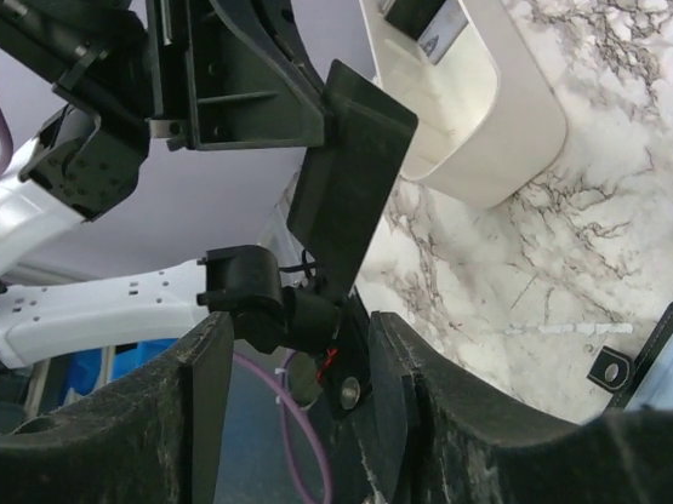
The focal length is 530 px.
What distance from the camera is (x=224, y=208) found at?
786mm

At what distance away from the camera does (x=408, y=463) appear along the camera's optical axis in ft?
0.310

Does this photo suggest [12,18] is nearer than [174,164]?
Yes

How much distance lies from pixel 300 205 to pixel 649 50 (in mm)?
273

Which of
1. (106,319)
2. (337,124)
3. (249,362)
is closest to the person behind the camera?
(337,124)

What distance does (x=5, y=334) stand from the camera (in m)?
0.449

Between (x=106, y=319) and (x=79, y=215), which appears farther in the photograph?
(x=106, y=319)

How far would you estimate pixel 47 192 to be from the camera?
1.165 ft

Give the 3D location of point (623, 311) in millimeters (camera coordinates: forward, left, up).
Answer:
(309, -168, -35)

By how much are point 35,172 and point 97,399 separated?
31.6 centimetres

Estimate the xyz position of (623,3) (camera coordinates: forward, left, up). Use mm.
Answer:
(375, -204, 177)

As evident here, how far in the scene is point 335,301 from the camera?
1.847 ft

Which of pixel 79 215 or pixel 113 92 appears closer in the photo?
pixel 113 92

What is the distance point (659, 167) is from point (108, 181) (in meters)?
0.350

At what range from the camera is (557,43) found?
1.370 feet

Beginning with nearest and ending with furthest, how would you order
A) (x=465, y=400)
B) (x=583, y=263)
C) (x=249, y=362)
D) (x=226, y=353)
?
(x=465, y=400) < (x=226, y=353) < (x=583, y=263) < (x=249, y=362)

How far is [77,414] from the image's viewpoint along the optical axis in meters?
0.076

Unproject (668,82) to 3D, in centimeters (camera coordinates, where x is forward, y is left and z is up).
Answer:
(32.8, -20.6, 10.5)

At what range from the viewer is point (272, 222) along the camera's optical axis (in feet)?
2.612

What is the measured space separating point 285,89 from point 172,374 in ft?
0.526

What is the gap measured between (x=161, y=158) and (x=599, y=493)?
0.739 metres

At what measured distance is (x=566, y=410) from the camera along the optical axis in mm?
320

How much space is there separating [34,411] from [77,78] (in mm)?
2201
